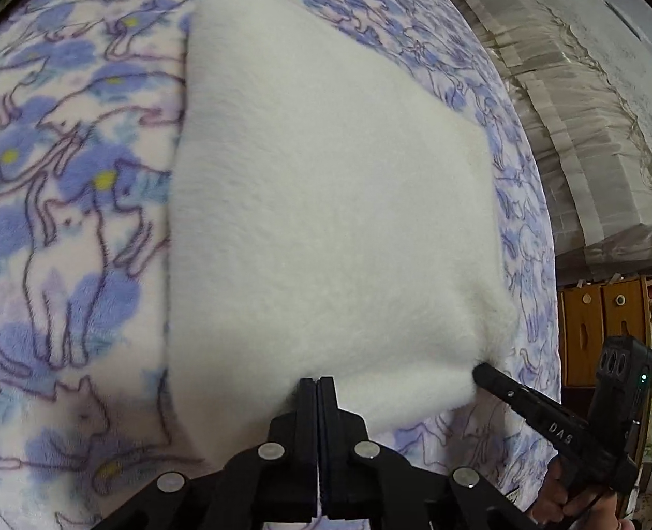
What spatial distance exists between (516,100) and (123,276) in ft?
4.192

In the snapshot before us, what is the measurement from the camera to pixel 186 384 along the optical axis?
12.2cm

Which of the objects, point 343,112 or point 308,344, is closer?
point 308,344

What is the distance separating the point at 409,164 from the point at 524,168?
1.363ft

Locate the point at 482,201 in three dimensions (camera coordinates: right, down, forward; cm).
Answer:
(13.0, -5.6, 24.1)

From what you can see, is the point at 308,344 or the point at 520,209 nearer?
the point at 308,344

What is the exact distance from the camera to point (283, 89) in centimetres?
13.7

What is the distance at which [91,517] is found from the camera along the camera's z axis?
102 millimetres

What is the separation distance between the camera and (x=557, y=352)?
411mm

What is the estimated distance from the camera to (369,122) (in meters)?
0.170

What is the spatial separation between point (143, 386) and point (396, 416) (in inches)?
5.52

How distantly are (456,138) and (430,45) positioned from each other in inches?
13.10

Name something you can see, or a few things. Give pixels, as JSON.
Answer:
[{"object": "cat-print blanket", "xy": [22, 246]}]

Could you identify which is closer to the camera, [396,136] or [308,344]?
[308,344]

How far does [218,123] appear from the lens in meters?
0.131

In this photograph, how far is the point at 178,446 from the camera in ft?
0.479

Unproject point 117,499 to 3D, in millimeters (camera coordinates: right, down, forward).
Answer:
(-118, 129, 115)

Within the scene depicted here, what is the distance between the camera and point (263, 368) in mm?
113
